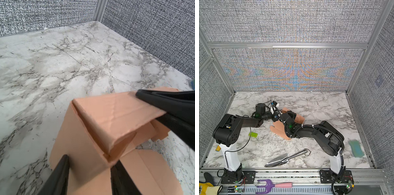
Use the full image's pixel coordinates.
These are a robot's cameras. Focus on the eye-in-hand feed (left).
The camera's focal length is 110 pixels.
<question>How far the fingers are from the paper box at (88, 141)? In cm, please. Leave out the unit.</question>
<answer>3.8</answer>
